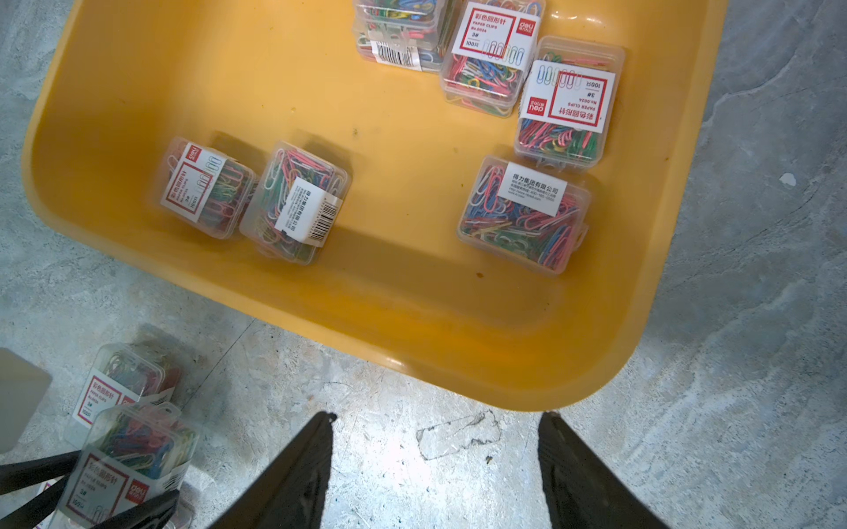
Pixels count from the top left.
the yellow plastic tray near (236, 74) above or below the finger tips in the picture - Above.
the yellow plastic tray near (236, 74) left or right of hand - Left.
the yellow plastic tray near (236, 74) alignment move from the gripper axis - 0.160 m to the left, then 0.107 m up.
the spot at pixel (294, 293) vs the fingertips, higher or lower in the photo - Higher.
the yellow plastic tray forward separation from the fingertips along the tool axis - 0.215 m.
